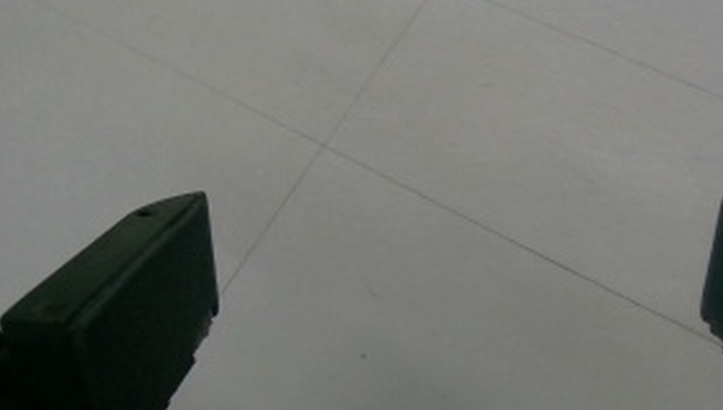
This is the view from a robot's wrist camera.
From this vantage point, how far off is the point at column 192, row 380?
~179mm.
Let me know whether the point at column 52, row 194 is farther from the camera than 120mm. Answer yes or no.
Yes.
What's the camera depth reading for the point at column 136, row 126?
~217mm.
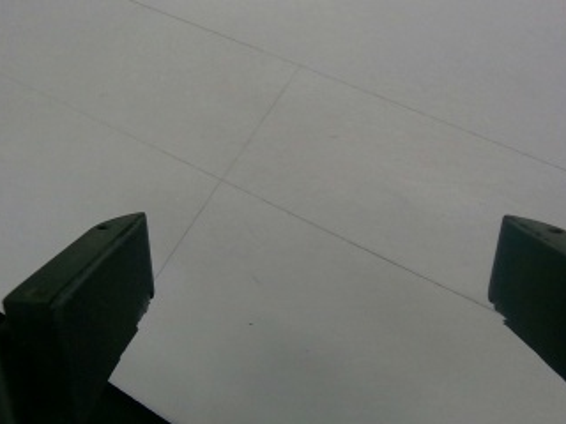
From this vantage point, how far off is the point at column 473, row 64?
~241mm.
Let me know whether the point at column 91, row 32 is farther from the camera than 100mm. Answer yes or no.
Yes.
What's the camera depth reading for the point at column 375, row 41?
~248mm.
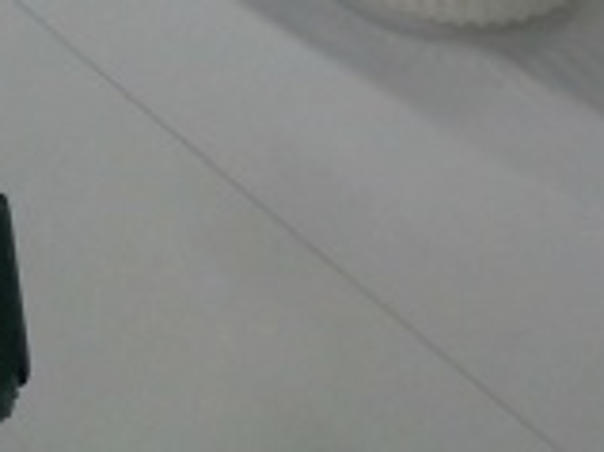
From this vantage point, how far off is the point at column 115, row 298?
~241mm.
Let me know whether the point at column 370, row 282 is farther from the camera than 300mm. Answer yes or no.
No.
What's the camera depth reading for the point at column 434, row 233?
~237mm.
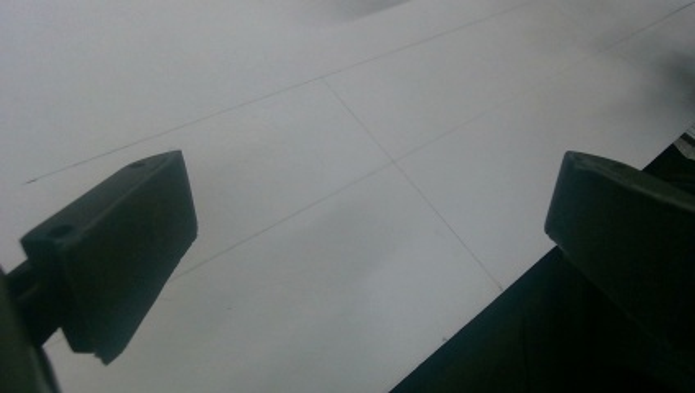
From this vantage point, how far off is the point at column 553, row 102?
~312mm.
Let me know whether the point at column 581, row 180 is farther from the camera than 50mm. Answer yes or no.
Yes.
What's the camera depth reading for the point at column 192, row 143?
~229mm.
